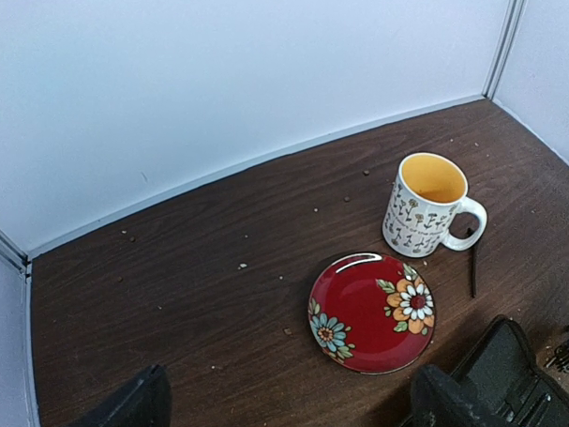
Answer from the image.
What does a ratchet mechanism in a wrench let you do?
Turn a fastener without repositioning the tool each time

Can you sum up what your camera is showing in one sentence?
A red plate with painted flowers and a white mug with a yellow inside sit on a dark wooden surface enclosed by white panels, with black objects along the lower edge.

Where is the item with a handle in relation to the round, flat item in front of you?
The mug stands on the dark wooden surface just behind and to the right of the red plate.

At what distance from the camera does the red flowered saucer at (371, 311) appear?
About 363mm.

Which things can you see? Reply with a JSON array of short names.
["white patterned mug", "red floral plate", "thin dark stick-like object", "black case-like object", "dark wooden surface", "white wall panels"]

